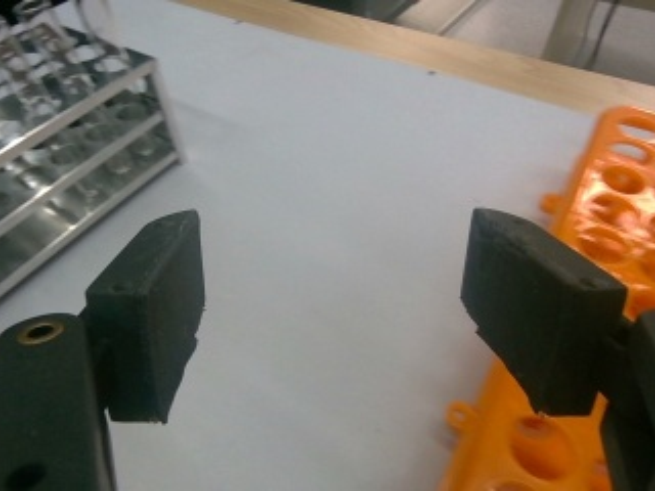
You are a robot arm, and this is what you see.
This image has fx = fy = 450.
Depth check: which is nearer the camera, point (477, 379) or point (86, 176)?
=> point (477, 379)
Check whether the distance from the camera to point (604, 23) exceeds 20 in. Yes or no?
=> yes
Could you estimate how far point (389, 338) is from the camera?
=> 8.3 in
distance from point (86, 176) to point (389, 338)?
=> 7.5 in
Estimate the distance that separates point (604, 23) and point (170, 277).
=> 59.8 in
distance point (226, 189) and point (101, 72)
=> 3.7 in
